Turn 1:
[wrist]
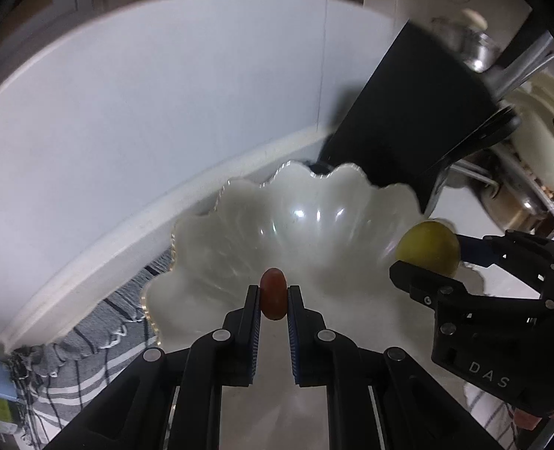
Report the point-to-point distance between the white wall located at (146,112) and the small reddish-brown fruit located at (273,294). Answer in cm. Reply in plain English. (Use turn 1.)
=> 16.9 cm
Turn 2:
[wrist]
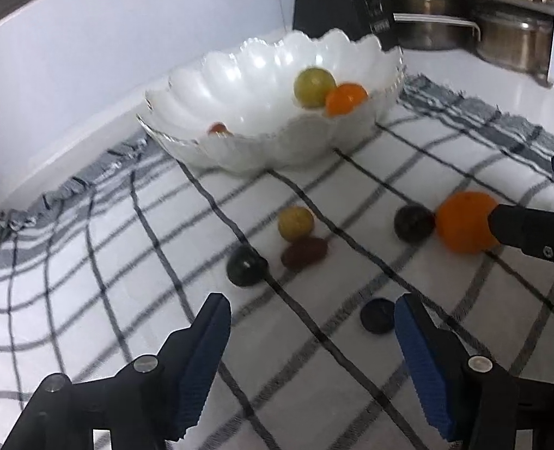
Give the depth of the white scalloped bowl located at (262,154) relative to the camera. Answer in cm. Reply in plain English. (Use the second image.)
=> Approximately 25.5 cm.
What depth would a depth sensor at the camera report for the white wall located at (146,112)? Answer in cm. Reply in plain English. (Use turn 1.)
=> Looks like 14.8 cm.
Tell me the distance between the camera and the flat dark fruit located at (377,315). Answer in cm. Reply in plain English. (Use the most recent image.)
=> Roughly 17.6 cm.
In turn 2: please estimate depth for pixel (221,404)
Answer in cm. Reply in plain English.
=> Roughly 17.0 cm from the viewpoint.
